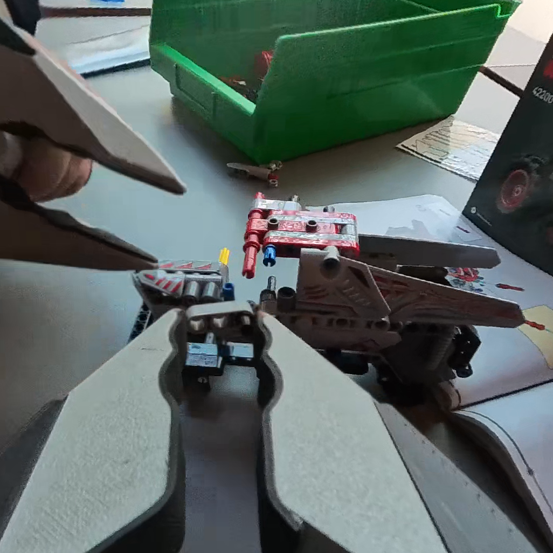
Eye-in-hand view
<question>depth of the spot at pixel 411,85</question>
<answer>It's about 47.8 centimetres away.</answer>
<question>How far apart are the spot at pixel 411,85 and the spot at pixel 16,540 in real space, point to point?</question>
<answer>It comes to 49.9 centimetres.</answer>
<question>depth from camera for the spot at pixel 119,253</question>
<answer>15.4 centimetres, roughly.</answer>
